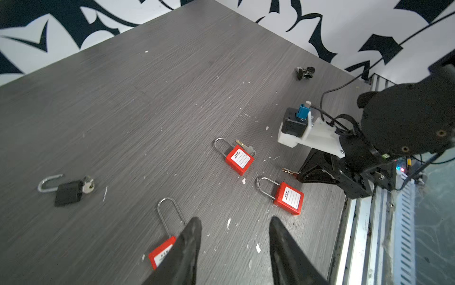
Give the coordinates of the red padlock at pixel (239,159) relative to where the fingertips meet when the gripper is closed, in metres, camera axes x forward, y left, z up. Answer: (0.220, -0.012, 0.008)
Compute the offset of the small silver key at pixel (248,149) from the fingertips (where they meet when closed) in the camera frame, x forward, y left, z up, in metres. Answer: (0.257, -0.035, 0.024)
